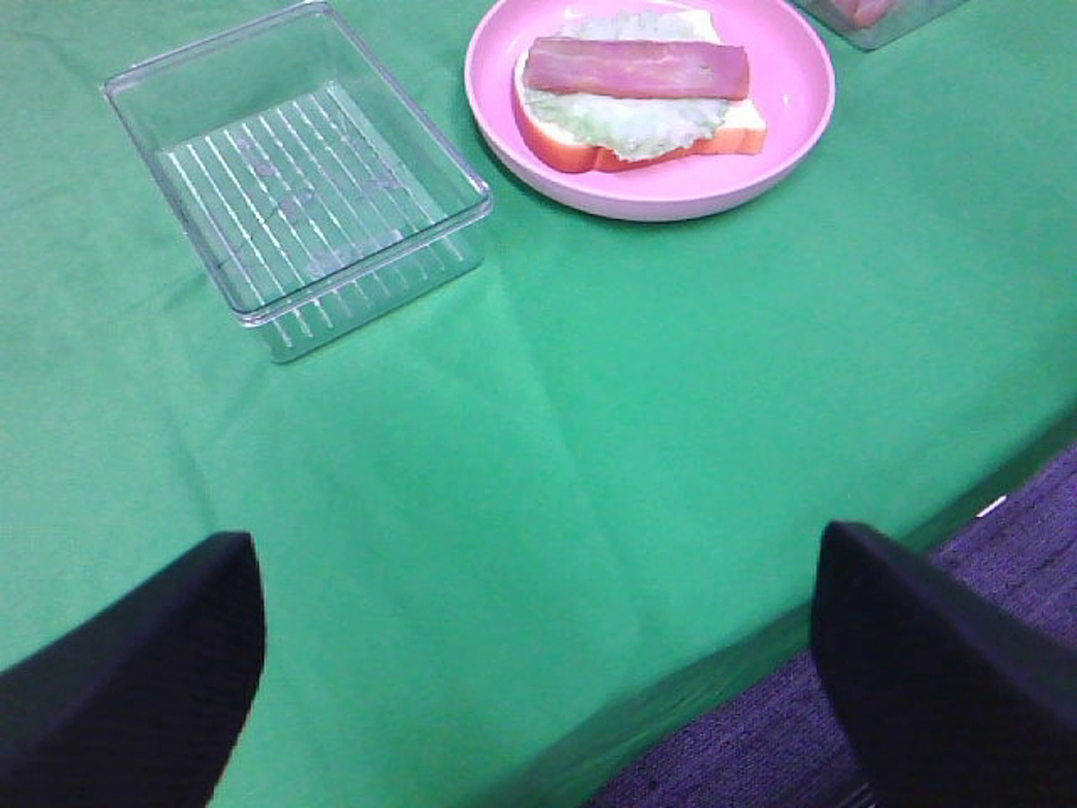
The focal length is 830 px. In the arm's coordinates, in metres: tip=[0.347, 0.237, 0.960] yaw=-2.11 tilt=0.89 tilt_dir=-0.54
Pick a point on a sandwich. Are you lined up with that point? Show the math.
Sandwich: pixel (626, 91)
Where the gripper would land if it went straight down: (520, 752)
Error right in the picture: about 0.056 m
Error up in the picture: about 0.337 m
Picture right, in the arm's axes = (cos(yaw), sin(yaw)) = (cos(-2.11), sin(-2.11)) = (-0.513, -0.858)
Picture up, in the arm's axes = (-sin(yaw), cos(yaw)) = (0.858, -0.513)
Move = error right * picture right + error up * picture up = 0.056 * (-0.513, -0.858) + 0.337 * (0.858, -0.513) = (0.260, -0.221) m
Target = tip + move = (0.347, 0.237) + (0.260, -0.221) = (0.607, 0.016) m
Length of the move = sqrt(0.260^2 + (-0.221)^2) = 0.341 m
Lined up (within 0.02 m)? 0.341 >= 0.02, so no
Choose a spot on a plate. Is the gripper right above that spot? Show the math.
Plate: pixel (694, 186)
Where the gripper would land if it went straight down: (520, 752)
Error right in the picture: about 0.094 m
Error up in the picture: about 0.288 m
Picture right, in the arm's axes = (cos(yaw), sin(yaw)) = (cos(-2.11), sin(-2.11)) = (-0.513, -0.858)
Picture up, in the arm's axes = (-sin(yaw), cos(yaw)) = (0.858, -0.513)
Move = error right * picture right + error up * picture up = 0.094 * (-0.513, -0.858) + 0.288 * (0.858, -0.513) = (0.199, -0.228) m
Target = tip + move = (0.347, 0.237) + (0.199, -0.228) = (0.546, 0.009) m
Length of the move = sqrt(0.199^2 + (-0.228)^2) = 0.303 m
Lined up (within 0.02 m)? 0.303 >= 0.02, so no
